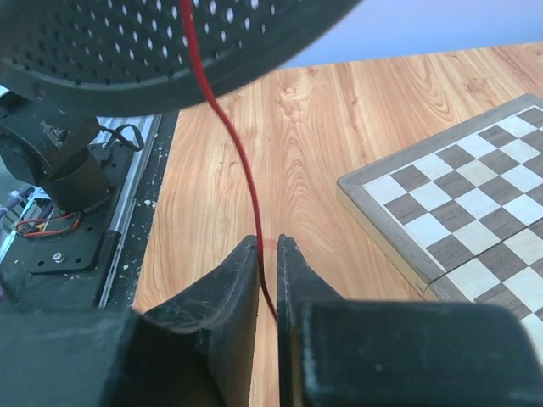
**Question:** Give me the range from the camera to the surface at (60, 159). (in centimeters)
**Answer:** 34.3 centimeters.

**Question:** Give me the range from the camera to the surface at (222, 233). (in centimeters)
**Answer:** 39.0 centimeters.

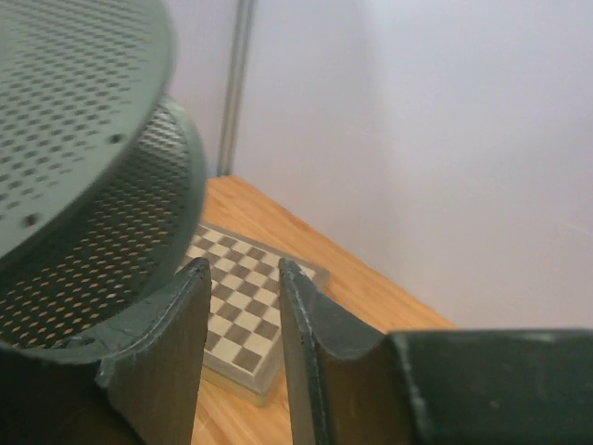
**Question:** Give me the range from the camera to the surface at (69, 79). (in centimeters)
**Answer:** 11.6 centimeters.

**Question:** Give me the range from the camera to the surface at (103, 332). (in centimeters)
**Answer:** 7.6 centimeters.

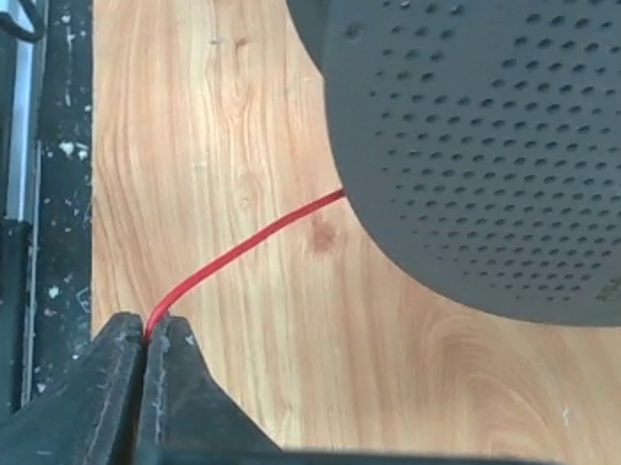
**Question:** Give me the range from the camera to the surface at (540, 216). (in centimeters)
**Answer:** 17.9 centimeters.

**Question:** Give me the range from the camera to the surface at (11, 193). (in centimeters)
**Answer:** 39.3 centimeters.

